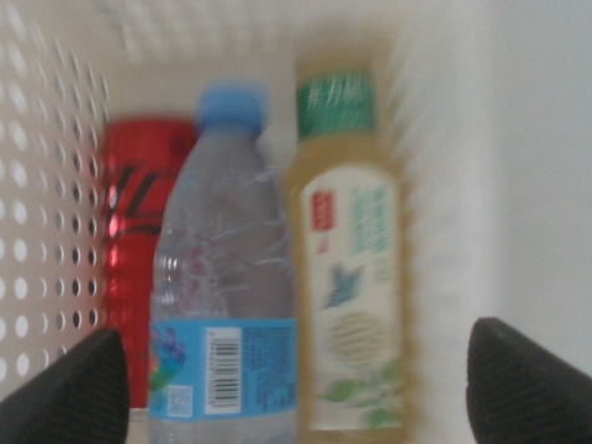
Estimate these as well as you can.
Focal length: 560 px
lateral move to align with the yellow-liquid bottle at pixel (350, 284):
2.7 cm to the right
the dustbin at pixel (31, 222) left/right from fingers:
11.5 cm to the left
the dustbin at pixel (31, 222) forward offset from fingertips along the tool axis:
13.5 cm
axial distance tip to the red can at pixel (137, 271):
16.0 cm
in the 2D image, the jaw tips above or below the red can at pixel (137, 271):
below
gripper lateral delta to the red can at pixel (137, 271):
7.7 cm to the left
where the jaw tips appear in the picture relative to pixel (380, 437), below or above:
above
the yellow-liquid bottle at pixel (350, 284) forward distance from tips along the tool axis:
11.6 cm
